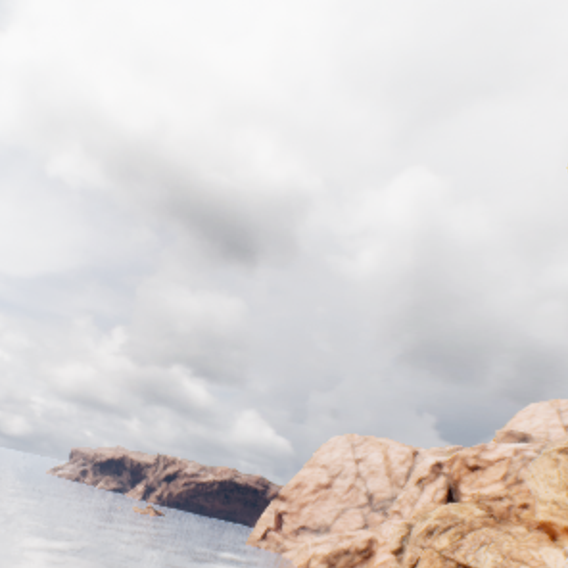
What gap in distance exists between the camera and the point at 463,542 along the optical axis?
7881 cm

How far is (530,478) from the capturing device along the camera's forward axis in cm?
8228

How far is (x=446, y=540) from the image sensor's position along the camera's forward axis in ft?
262

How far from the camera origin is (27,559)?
166ft

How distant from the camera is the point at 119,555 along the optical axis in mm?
65924

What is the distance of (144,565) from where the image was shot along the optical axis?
63.7m

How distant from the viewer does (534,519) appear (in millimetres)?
85044

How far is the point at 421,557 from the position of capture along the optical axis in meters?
78.8
